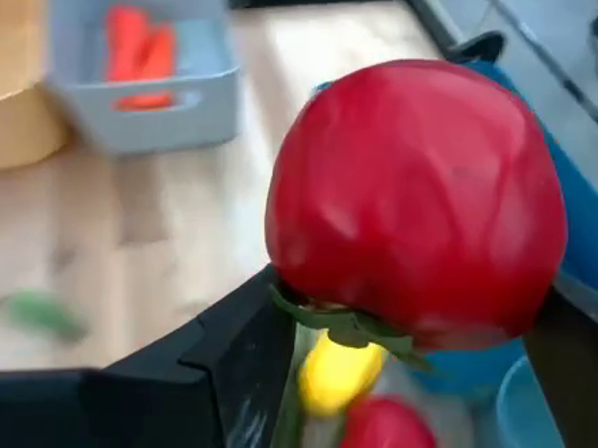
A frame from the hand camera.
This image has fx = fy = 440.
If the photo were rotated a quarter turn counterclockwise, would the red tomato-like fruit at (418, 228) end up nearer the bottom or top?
top
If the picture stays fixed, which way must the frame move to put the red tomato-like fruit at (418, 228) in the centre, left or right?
right
